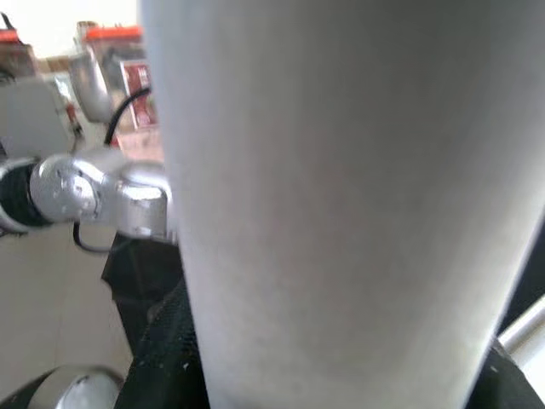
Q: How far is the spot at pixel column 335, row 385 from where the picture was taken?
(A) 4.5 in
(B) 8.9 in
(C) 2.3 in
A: (C)
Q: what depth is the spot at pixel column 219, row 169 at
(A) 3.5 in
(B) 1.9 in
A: (B)
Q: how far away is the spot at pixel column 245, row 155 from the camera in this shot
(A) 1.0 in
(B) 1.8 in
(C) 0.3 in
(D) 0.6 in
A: (B)
